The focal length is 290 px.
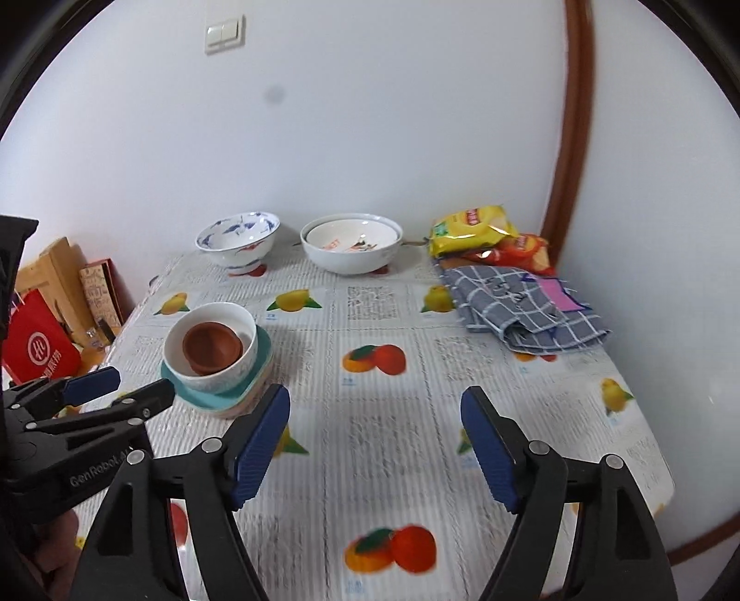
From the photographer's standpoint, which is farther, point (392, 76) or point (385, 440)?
point (392, 76)

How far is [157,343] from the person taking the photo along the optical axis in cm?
36.2

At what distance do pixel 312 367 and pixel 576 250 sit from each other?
0.68m

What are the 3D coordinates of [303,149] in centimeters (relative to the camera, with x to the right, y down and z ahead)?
(-15.2, -34.9, 51.4)

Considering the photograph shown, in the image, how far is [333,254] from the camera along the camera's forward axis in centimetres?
45.9

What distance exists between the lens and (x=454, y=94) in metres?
0.46

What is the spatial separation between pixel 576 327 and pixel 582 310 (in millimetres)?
52

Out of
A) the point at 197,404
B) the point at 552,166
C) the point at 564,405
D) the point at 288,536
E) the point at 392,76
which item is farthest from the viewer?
the point at 552,166

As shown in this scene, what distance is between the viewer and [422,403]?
32.3cm

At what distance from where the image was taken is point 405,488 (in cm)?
24.0

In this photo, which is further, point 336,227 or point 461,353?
point 336,227

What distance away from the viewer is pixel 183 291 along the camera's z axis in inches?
18.39

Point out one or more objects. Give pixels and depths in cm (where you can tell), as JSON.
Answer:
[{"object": "white bowl", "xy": [352, 245]}, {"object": "grey checked cloth", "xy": [523, 310]}, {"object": "blue-patterned bowl", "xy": [238, 238], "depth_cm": 56.8}, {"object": "red bag", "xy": [37, 352]}]

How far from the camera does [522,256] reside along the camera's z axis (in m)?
0.51

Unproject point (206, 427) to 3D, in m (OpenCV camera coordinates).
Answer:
(-0.198, 0.131, 0.272)

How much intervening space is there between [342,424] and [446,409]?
12.1 cm

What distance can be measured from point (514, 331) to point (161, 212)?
31.91 inches

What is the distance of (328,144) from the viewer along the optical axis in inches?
20.24
